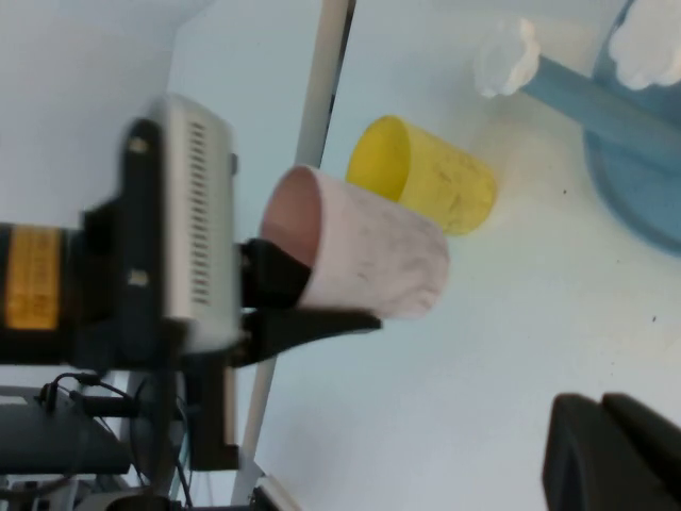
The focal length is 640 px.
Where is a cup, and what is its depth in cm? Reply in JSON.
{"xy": [400, 162], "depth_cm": 46.3}
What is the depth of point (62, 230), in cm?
27.2
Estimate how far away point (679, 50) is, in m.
0.208
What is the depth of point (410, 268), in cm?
33.6
